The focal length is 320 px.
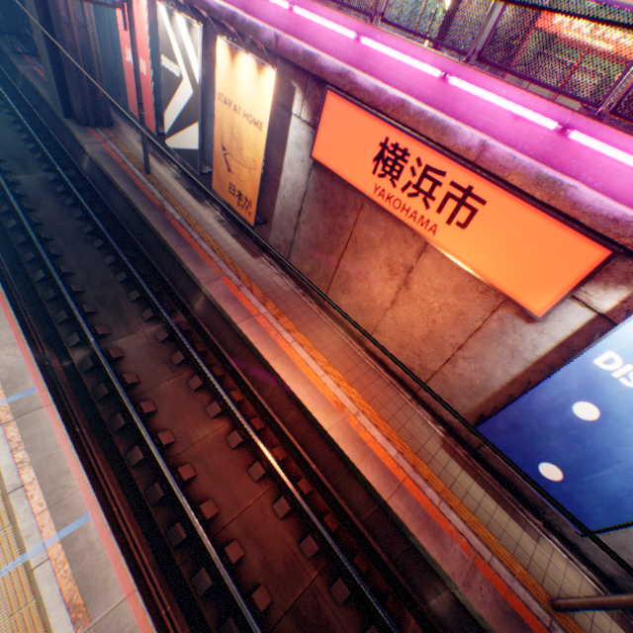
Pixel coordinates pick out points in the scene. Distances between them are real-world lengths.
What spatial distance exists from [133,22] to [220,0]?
122 inches

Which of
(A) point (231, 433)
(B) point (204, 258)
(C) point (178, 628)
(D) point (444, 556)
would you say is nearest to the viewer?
(C) point (178, 628)

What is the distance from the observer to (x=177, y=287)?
11.2m

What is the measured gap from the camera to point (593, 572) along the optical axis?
7.11 m

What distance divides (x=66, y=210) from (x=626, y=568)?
16950mm

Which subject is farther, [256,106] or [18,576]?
[256,106]

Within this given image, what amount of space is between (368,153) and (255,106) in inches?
145

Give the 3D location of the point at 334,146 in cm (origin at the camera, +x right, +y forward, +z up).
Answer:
(45, 787, 422)

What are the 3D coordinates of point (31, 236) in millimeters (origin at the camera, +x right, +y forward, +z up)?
(-9889, 10969, 2759)

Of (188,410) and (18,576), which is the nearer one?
(18,576)

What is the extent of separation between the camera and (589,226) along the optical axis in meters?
4.95

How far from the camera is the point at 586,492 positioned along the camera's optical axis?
5.99 m

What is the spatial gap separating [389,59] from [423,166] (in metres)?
2.44

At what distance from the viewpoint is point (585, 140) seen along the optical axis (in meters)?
4.88

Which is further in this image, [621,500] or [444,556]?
[444,556]

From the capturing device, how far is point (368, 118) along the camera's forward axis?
22.9 ft

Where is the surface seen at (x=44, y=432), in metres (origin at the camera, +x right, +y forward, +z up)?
(-5.41, 6.28, -2.31)

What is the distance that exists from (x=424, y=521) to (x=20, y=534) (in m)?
7.58

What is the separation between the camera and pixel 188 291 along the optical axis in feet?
35.8

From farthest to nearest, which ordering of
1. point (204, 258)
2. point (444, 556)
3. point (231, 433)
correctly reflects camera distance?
point (204, 258), point (231, 433), point (444, 556)

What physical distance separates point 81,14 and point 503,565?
2281cm

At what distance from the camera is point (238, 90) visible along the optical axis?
8836 mm

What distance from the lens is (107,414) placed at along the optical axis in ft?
26.1
